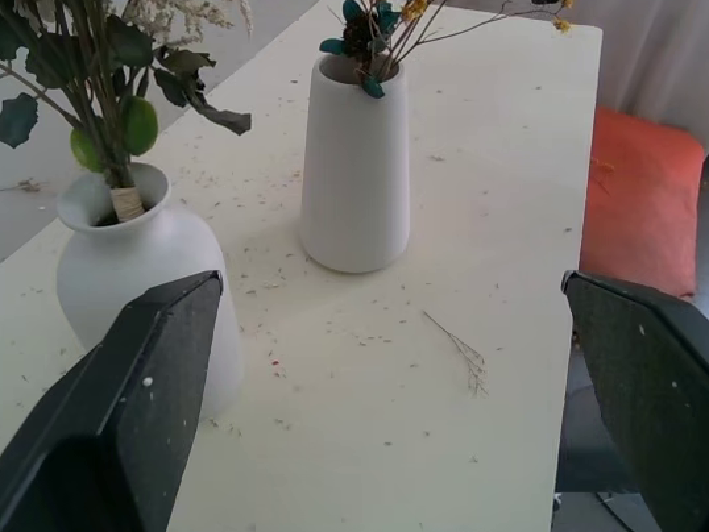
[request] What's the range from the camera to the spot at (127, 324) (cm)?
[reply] Looks like 7.3 centimetres.
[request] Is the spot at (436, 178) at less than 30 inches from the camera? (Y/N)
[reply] Y.
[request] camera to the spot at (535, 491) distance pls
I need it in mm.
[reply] That's 271 millimetres.
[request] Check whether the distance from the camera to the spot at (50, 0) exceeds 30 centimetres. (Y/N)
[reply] N.
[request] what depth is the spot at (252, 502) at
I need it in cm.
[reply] Somewhere near 26.4 centimetres.
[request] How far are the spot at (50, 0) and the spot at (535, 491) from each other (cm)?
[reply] Around 30.6 centimetres.
